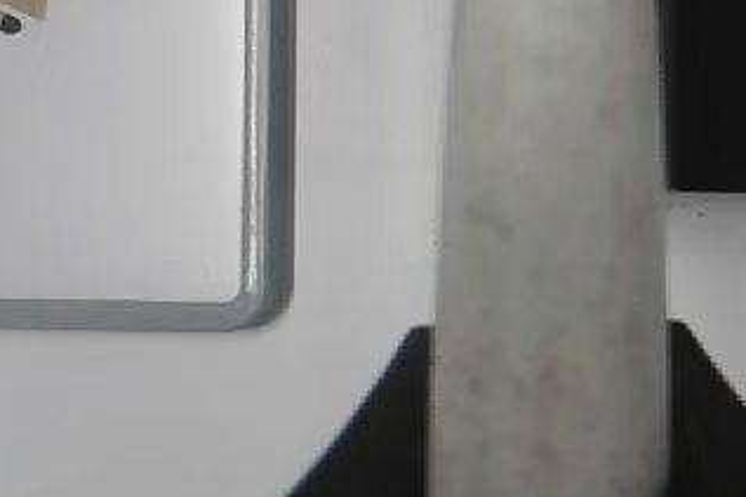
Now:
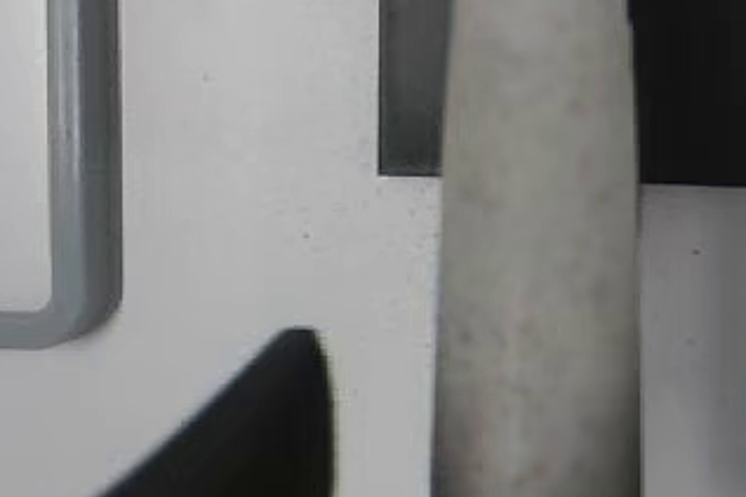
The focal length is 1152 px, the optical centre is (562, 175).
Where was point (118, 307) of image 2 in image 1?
[289, 303]
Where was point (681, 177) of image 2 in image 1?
[734, 186]
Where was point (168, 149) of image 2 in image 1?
[330, 175]
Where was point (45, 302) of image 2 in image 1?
[234, 295]
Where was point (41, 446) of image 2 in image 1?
[226, 417]
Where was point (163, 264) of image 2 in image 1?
[324, 267]
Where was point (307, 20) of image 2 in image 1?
[437, 71]
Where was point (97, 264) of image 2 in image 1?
[274, 266]
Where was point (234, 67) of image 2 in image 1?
[381, 110]
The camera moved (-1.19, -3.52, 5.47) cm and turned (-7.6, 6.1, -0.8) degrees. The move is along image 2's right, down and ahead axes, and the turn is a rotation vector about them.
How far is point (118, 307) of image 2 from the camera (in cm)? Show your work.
Same point in image 1: (289, 303)
Lens distortion: small
With the camera's turn undone = (289, 303) rotated by (7.6, -6.1, 0.8) degrees = (157, 146)
Parallax in y = 146 − 307 = -161 px
Pixels from centre = 146 − 175 = -29 px
Depth = (focal length × move down − pixels from centre × move ahead) / parallax = (1152 × (-3.52) − (-29) × 5.47) / (-161) = (-4055.04 − (-158.63)) / (-161) = -3896.41 / (-161) = 24.2 cm
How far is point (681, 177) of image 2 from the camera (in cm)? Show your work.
Same point in image 1: (734, 186)
Lens distortion: small
With the camera's turn undone = (734, 186) rotated by (7.6, -6.1, 0.8) degrees = (612, 35)
Parallax in y = 35 − 177 = -142 px
Pixels from centre = 35 − 175 = -140 px
Depth = (focal length × move down − pixels from centre × move ahead) / parallax = (1152 × (-3.52) − (-140) × 5.47) / (-142) = (-4055.04 − (-765.8)) / (-142) = -3289.24 / (-142) = 23.2 cm
